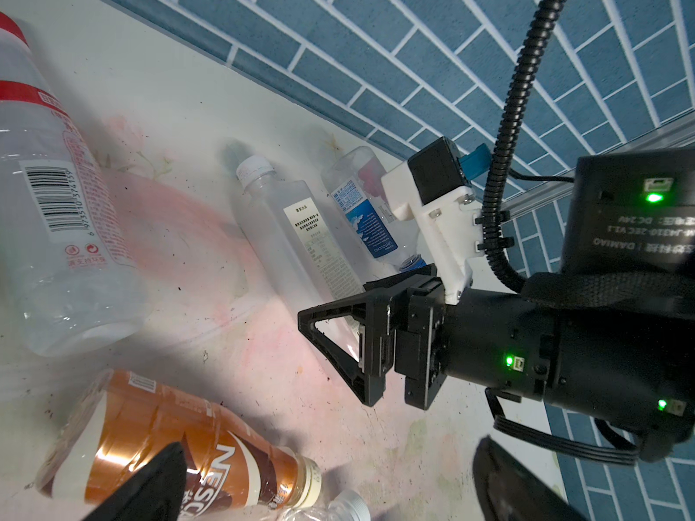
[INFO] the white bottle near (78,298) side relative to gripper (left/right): Left
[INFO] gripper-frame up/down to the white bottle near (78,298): 1.5 centimetres up
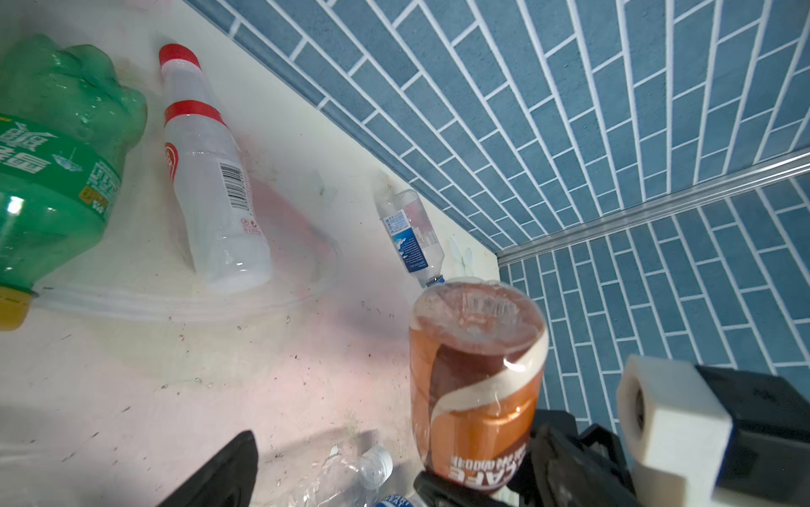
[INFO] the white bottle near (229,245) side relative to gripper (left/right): Left
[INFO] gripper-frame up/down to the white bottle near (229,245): 1.2 centimetres up
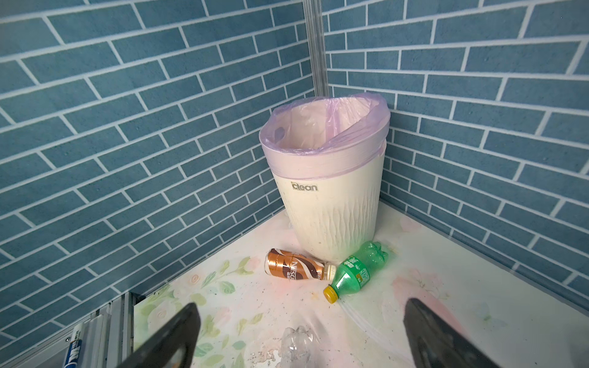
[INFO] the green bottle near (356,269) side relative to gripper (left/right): Right
